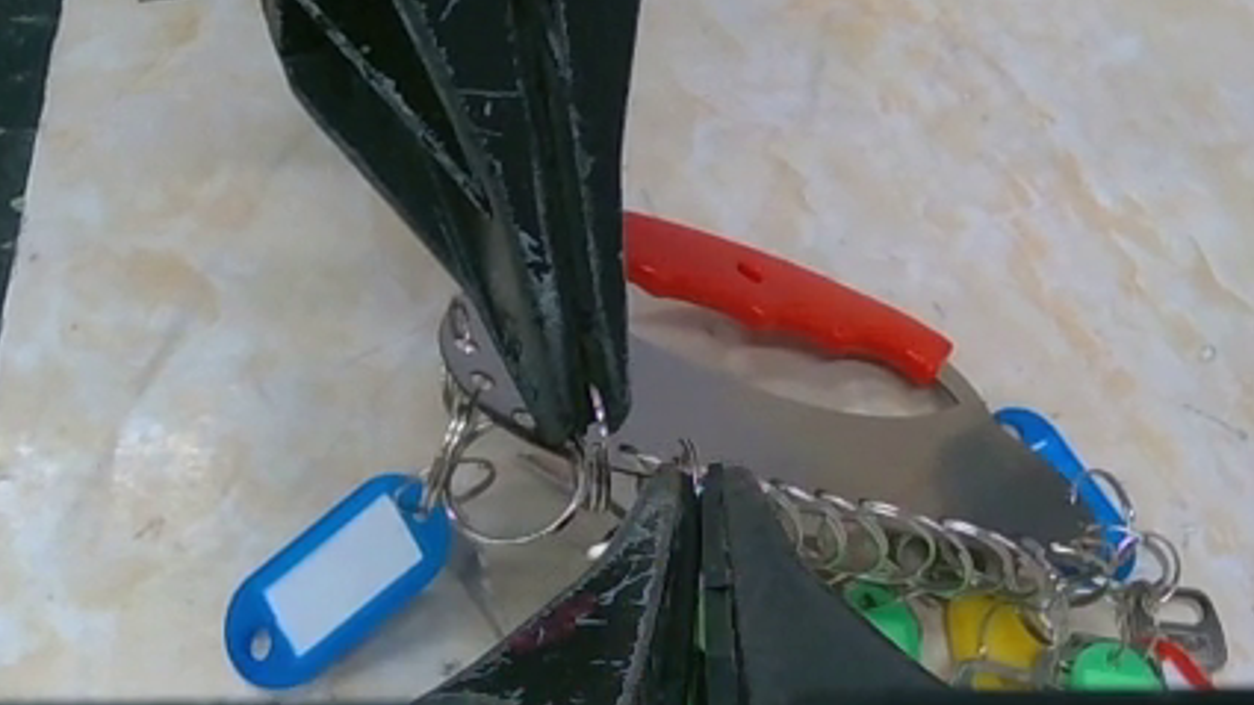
Does nudging the blue tag at <1040, 435> toward the left edge of the picture mean closing in on the red grip at <677, 264> sideways?

Yes

Would the test x < width / 2 evaluate to true for the blue-tagged key at <343, 579>?

Yes

To decrease the gap between the red grip at <677, 264> and the blue tag at <1040, 435> by moving only the red grip at <677, 264>, do I sweep it left or right in the image?

Right

